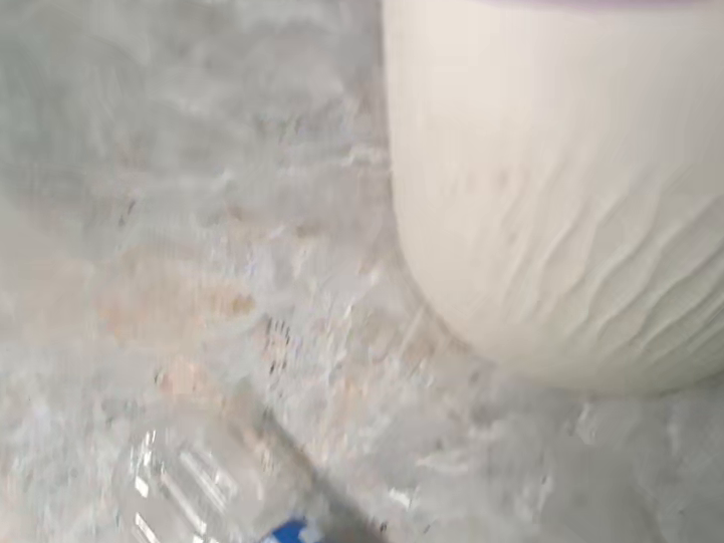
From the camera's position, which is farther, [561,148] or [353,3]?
[353,3]

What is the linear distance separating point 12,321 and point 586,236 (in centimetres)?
32.5

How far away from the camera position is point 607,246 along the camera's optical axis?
0.24 m

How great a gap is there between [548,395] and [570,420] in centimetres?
1.5

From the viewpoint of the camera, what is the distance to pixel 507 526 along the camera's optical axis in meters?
0.34

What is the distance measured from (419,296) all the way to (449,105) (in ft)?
0.57

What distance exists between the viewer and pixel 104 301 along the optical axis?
395 mm

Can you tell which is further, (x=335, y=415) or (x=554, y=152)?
(x=335, y=415)

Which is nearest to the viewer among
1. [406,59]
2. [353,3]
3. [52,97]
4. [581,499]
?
[406,59]

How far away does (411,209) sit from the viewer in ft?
1.09

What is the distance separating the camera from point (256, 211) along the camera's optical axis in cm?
42.5

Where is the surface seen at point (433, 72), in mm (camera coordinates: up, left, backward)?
(61, -22, -233)

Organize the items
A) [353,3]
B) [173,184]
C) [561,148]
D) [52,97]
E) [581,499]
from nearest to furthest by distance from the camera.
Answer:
[561,148] < [581,499] < [173,184] < [52,97] < [353,3]

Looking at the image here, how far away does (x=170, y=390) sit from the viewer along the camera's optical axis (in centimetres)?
37.0

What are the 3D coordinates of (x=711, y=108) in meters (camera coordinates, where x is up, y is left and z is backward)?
(0.035, -0.081, -0.176)

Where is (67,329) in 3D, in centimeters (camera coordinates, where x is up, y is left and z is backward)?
(-3.3, 17.7, -38.7)

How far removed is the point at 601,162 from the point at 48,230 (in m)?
0.34

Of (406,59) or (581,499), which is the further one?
(581,499)

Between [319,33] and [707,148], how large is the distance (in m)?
0.35

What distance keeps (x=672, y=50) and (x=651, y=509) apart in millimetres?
246

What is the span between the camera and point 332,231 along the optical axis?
16.44 inches

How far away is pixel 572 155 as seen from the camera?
0.21m

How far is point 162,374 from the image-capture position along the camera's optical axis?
374 millimetres
